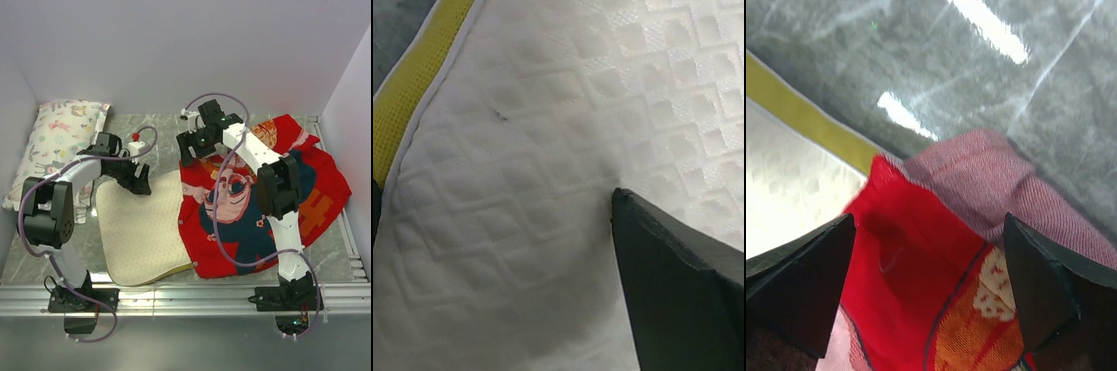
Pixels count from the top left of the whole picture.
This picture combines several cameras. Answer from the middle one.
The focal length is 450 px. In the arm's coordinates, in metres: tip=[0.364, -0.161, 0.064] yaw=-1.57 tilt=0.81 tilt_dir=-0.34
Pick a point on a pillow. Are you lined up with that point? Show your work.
Pillow: pixel (629, 84)
Going straight down, the gripper lands at: (494, 196)
Offset right in the image ≈ 0.040 m
Offset up in the image ≈ 0.037 m
Image right, in the arm's axes = (cos(yaw), sin(yaw)) = (cos(-1.57), sin(-1.57)) = (0.001, -1.000)
Image up, in the arm's axes = (-sin(yaw), cos(yaw)) = (1.000, 0.001)
Move = offset right * image right + offset up * image up = 0.040 * (0.001, -1.000) + 0.037 * (1.000, 0.001) = (0.037, -0.040) m
Goal = tip + move = (0.364, -0.161) + (0.037, -0.040) = (0.401, -0.201) m
Length of the move = sqrt(0.037^2 + (-0.040)^2) = 0.054 m
Lined up (within 0.02 m)? 0.054 >= 0.02, so no
